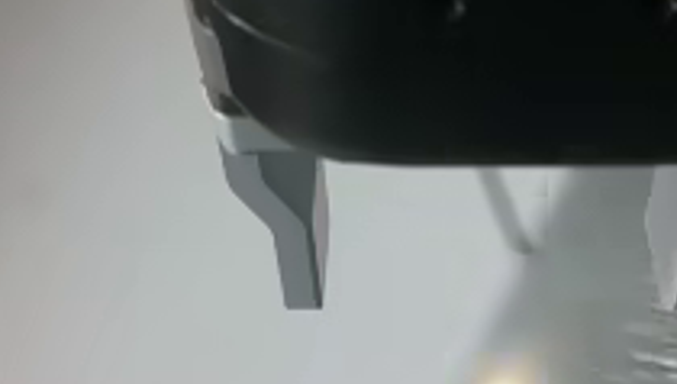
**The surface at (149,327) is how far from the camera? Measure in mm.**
391 mm

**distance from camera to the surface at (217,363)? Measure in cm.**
37.0 cm

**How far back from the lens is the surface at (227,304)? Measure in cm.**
38.2 cm

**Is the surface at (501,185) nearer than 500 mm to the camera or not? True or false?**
true

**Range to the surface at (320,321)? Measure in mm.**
363 mm

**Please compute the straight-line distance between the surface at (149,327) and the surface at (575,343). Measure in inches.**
6.6 in

